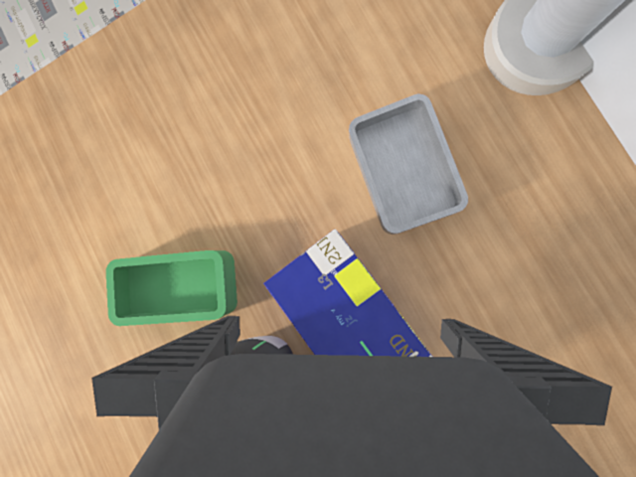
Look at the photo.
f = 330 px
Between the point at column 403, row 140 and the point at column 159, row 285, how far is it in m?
approx. 0.26 m

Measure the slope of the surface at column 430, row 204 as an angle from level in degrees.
approx. 0°

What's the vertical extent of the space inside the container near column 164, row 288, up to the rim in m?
approx. 0.02 m

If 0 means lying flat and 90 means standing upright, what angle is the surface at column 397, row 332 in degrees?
approx. 0°

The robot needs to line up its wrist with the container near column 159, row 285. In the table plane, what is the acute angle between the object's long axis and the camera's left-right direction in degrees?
approx. 5°

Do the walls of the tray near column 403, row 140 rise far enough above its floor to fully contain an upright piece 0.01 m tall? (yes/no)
yes

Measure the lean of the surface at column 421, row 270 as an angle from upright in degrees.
approx. 90°

